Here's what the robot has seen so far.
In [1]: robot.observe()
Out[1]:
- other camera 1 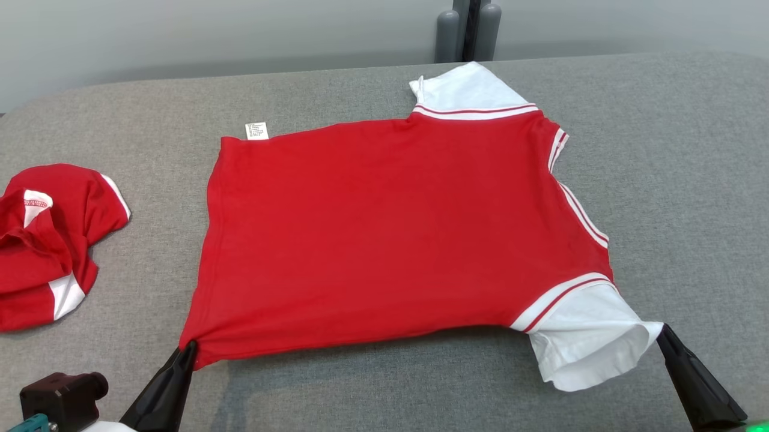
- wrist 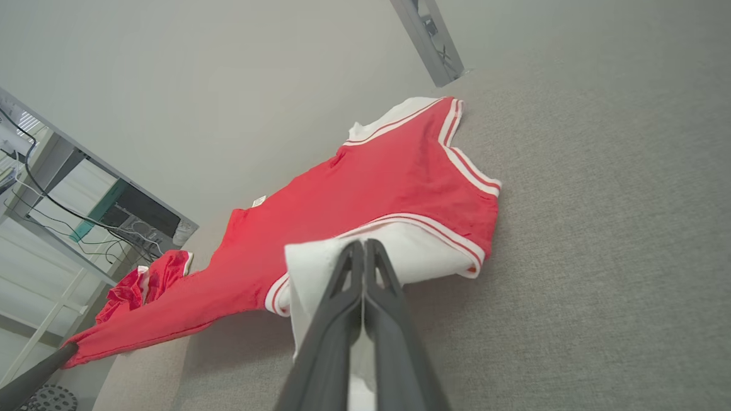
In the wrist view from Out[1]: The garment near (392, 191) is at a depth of 268mm.
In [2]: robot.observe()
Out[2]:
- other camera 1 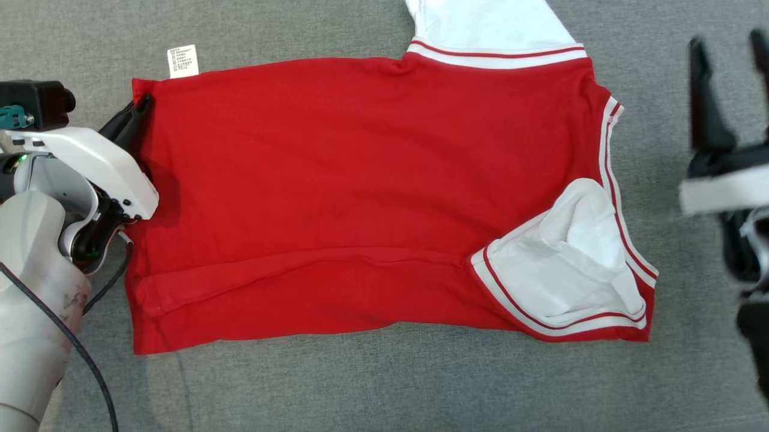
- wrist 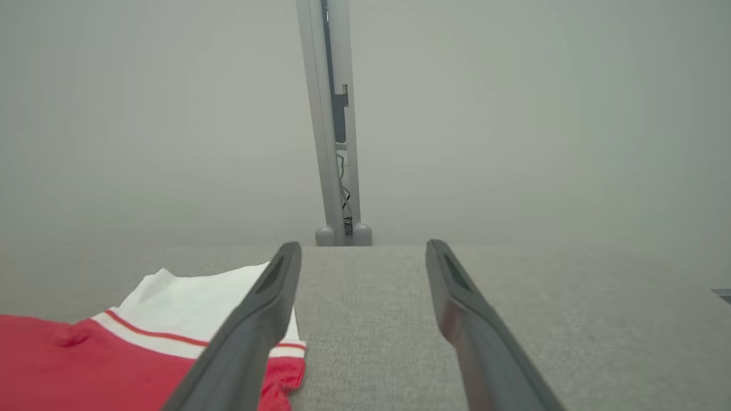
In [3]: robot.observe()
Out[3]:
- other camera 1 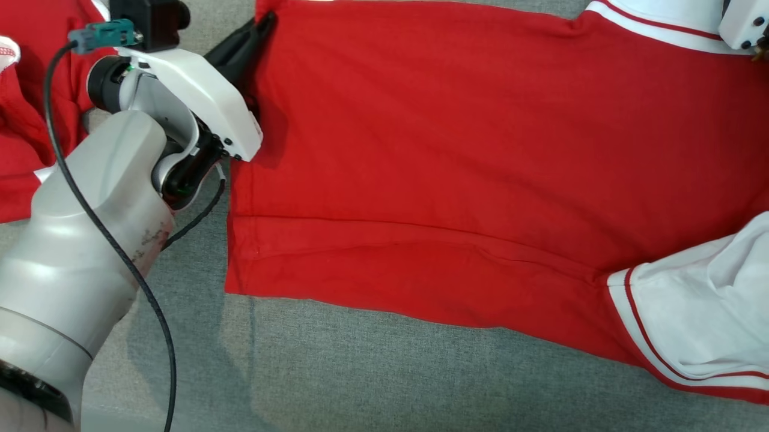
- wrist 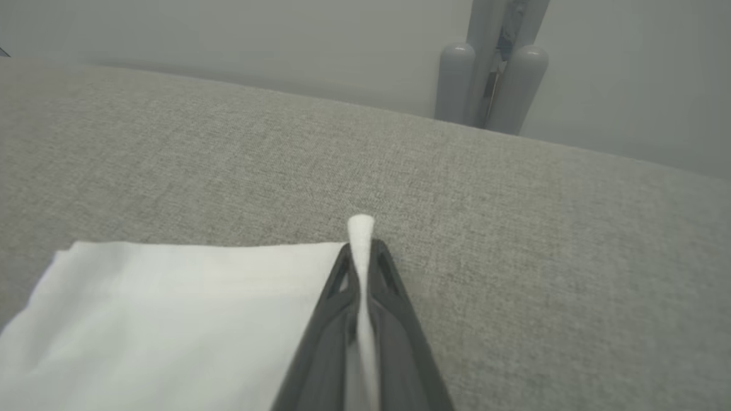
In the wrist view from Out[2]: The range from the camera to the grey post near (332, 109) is 545mm.
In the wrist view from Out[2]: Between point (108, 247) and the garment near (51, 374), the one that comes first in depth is the garment near (51, 374).
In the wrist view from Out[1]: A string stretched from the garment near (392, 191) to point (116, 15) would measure 813mm.
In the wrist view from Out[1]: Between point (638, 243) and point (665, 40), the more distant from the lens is point (665, 40).
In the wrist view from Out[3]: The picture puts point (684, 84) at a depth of 308mm.
